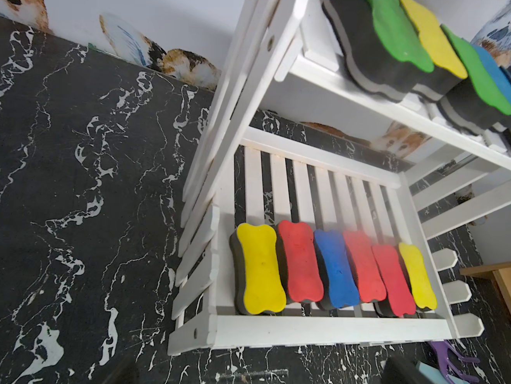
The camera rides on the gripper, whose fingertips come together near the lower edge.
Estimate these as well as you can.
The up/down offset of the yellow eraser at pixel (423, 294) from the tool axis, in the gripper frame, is 10.6 cm down.
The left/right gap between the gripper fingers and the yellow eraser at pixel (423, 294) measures 17.7 cm to the right.
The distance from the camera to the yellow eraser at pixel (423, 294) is 28.4 cm.
